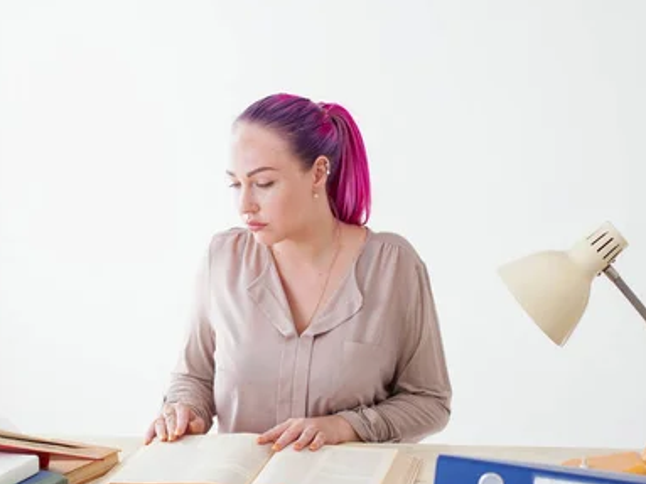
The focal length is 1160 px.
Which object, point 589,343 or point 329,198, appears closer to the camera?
point 329,198

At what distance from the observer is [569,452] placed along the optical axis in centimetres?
209

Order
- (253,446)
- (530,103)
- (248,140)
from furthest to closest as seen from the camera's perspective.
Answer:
(530,103), (248,140), (253,446)

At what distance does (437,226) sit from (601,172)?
1.96 ft

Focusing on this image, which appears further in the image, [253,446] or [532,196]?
[532,196]

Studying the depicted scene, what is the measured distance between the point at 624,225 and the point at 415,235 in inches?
28.6

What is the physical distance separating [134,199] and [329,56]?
0.89 meters

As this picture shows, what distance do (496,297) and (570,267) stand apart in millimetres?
2432

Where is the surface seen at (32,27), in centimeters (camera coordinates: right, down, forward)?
(-107, -79, 425)

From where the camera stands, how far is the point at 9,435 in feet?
5.99

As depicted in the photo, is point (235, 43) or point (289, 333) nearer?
point (289, 333)

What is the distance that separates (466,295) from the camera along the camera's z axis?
13.6ft

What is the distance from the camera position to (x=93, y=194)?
4.27 m

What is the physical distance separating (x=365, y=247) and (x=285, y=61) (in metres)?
1.80

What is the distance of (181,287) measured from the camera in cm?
429

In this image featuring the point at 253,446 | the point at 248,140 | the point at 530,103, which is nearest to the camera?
the point at 253,446

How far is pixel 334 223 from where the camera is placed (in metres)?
2.54

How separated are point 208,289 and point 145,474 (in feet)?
2.47

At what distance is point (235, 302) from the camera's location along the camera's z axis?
2.48 meters

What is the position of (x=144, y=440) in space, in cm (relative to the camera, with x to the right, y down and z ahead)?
(-34, 37, 217)

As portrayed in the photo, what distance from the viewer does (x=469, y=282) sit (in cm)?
415

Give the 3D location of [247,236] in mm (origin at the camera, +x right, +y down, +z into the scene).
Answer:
(-169, -11, 2573)

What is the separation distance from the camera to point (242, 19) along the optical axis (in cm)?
418
